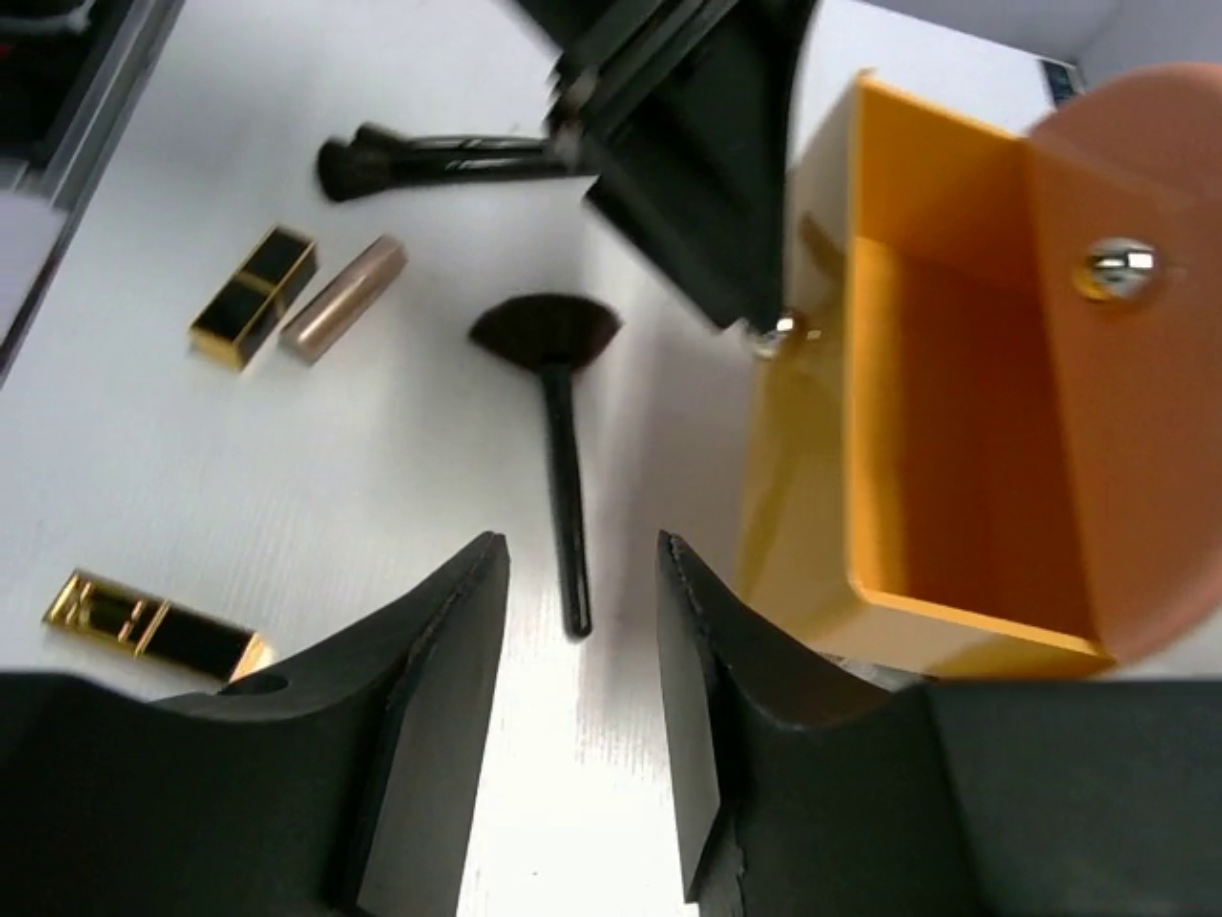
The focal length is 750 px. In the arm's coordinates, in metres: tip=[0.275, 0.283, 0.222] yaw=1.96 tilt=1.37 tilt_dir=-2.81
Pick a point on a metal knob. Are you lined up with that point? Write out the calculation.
Metal knob: pixel (1117, 268)
Going straight down, the gripper lands at: (467, 712)
Offset right in the image ≈ 0.159 m
Offset up in the image ≈ 0.103 m
Image right, in the arm's axes = (cos(yaw), sin(yaw)) = (cos(1.96), sin(1.96)) = (-0.379, 0.925)
Image up, in the arm's axes = (-sin(yaw), cos(yaw)) = (-0.925, -0.379)
Move = offset right × image right + offset up × image up = 0.159 × (-0.379, 0.925) + 0.103 × (-0.925, -0.379) = (-0.156, 0.108) m
Target = tip + move = (0.275, 0.283) + (-0.156, 0.108) = (0.119, 0.391) m
Length of the move = √((-0.156)² + 0.108²) = 0.190 m
Lined up (within 0.02 m)? 0.190 ≥ 0.02, so no
